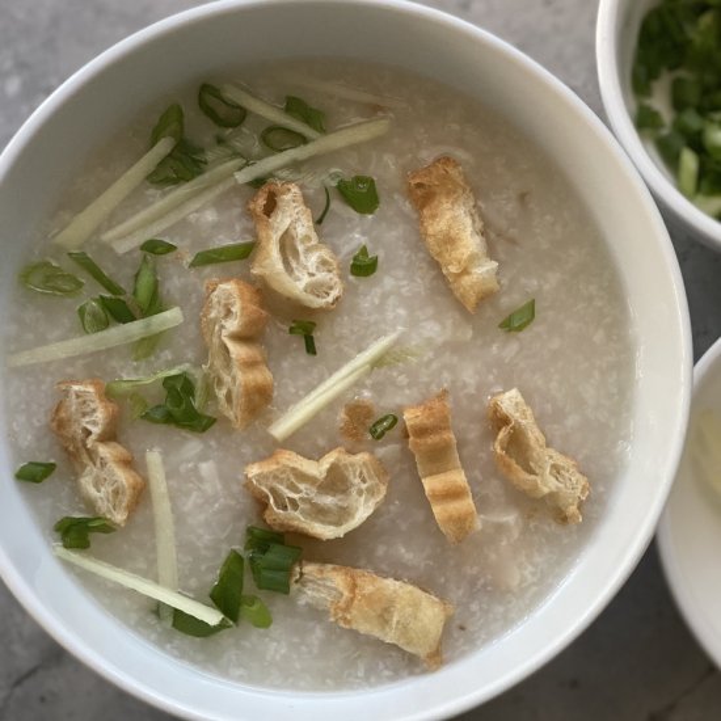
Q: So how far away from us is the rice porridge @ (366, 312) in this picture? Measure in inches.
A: 16.4 in.
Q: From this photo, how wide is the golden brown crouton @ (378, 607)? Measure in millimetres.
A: 14 mm.
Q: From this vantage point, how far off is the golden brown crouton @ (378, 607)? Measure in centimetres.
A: 40.2 cm.
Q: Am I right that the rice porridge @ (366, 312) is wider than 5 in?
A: Yes.
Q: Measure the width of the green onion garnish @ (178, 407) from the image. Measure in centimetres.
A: 1.1 cm.
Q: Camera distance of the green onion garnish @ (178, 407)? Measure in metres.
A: 0.409 m.
